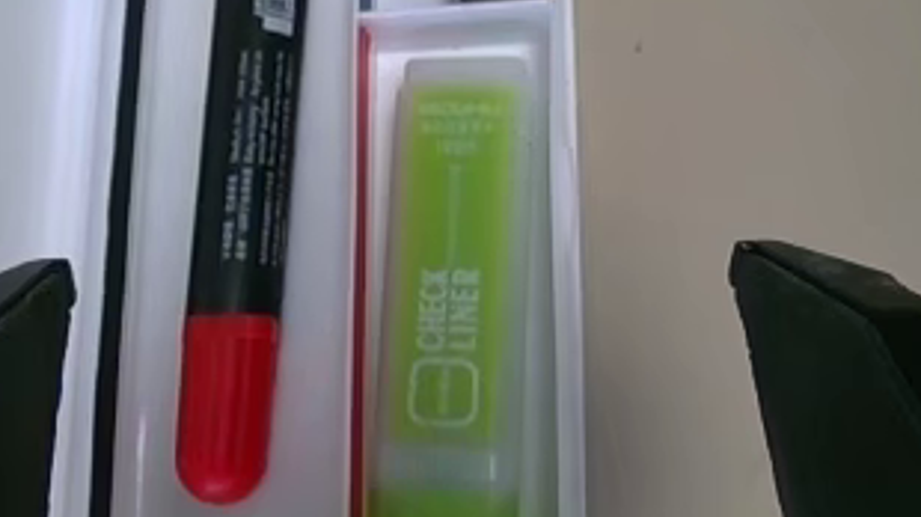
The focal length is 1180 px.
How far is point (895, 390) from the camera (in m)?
0.088
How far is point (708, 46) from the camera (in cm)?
22.0
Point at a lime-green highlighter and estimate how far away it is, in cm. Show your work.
Location: (447, 447)
Edges: (378, 377), (520, 383)
Apparent span = sqrt((520 - 378)^2 + (383 - 377)^2) = 142 px
True span: about 2.5 cm
Distance from the camera = focal length * true span / apparent span = 1180 * 2.5 / 142 = 20.8 cm
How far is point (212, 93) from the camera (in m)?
0.224
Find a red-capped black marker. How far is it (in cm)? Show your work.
Location: (242, 218)
Edges: (200, 177), (289, 185)
Apparent span = sqrt((289 - 200)^2 + (185 - 177)^2) = 89 px
True span: about 1.7 cm
Distance from the camera = focal length * true span / apparent span = 1180 * 1.7 / 89 = 22.5 cm
